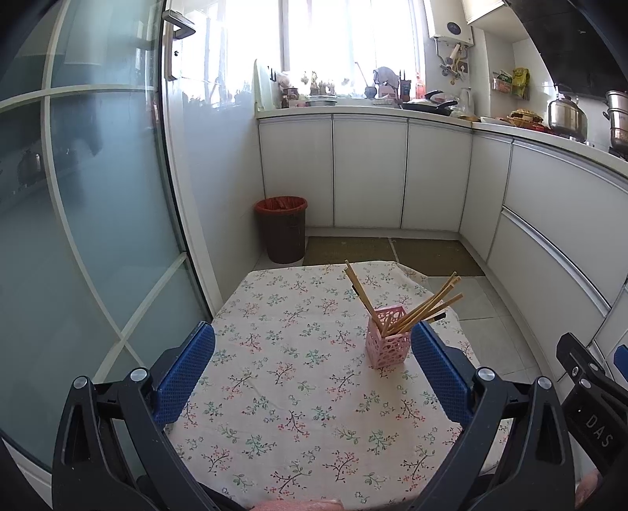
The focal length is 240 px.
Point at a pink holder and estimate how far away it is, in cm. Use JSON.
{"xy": [384, 352], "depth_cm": 41.3}
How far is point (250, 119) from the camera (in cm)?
104.7
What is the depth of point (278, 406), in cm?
37.4
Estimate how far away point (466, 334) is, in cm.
78.0
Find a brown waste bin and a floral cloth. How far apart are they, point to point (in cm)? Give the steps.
Brown waste bin: at (280, 215), depth ≈ 111.9 cm
Floral cloth: at (289, 412), depth ≈ 36.4 cm
Offset across the image ≈ 48.3 cm
Depth offset = 111.9 − 36.4 = 75.5 cm
Distance = √(offset across the image² + depth offset²) = √(48.3² + 75.5²) = 89.6 cm
